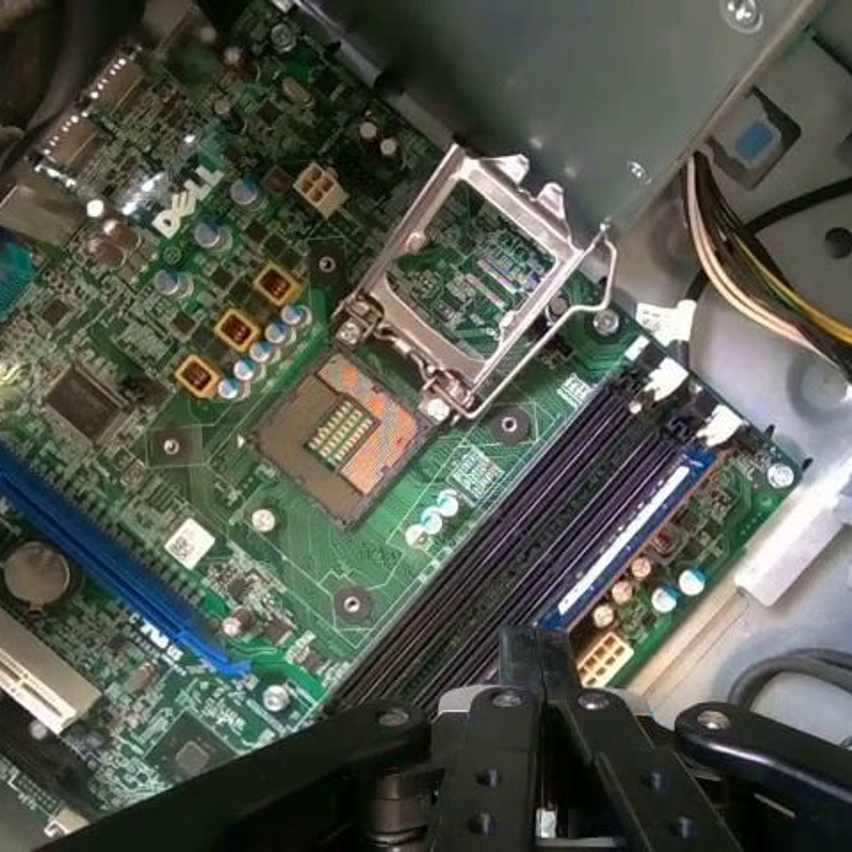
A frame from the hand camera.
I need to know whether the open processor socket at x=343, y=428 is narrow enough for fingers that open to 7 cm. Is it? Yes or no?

yes

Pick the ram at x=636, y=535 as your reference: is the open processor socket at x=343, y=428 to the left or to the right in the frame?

left

